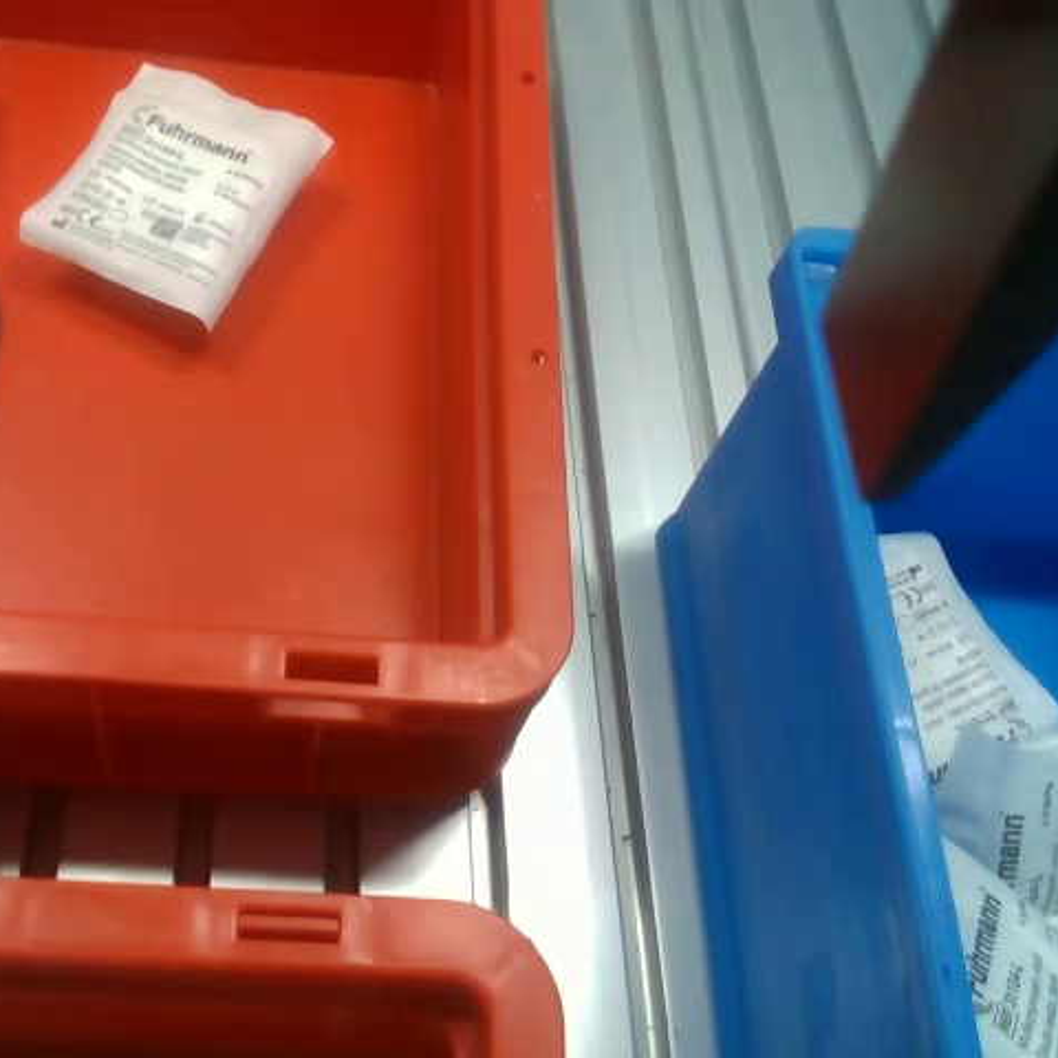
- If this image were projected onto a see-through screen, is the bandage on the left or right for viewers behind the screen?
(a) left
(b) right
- b
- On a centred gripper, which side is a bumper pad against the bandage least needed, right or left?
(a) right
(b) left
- a
